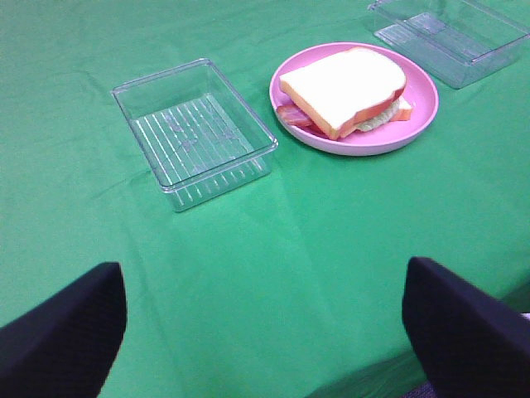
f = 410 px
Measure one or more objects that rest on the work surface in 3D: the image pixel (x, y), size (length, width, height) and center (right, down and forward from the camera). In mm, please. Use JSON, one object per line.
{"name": "clear plastic basket", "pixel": [200, 141], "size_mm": [191, 130, 49], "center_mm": [-85, -84, 486]}

